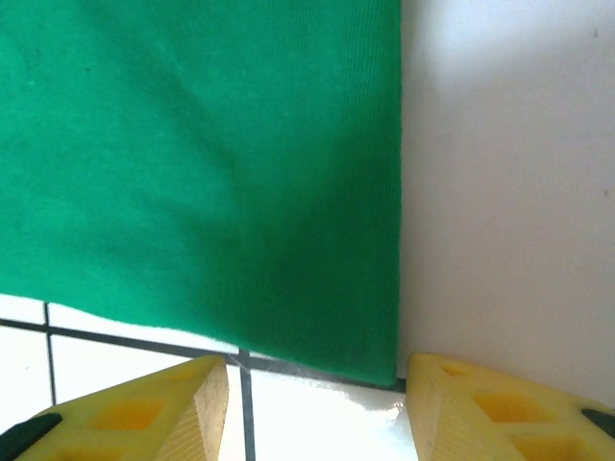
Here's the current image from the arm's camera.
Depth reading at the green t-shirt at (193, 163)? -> 10.9 cm.
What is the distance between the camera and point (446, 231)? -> 8.7 cm.
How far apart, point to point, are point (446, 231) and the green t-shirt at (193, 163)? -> 7.1 cm.
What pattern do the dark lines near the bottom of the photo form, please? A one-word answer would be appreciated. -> Grid
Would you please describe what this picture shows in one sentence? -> A piece of green fabric lies on a white surface with dark grid lines, with a plain pale area to its right and two yellow gripper fingers at the bottom of the view.
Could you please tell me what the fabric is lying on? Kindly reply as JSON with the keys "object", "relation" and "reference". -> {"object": "green fabric", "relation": "on", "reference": "white tiled surface"}
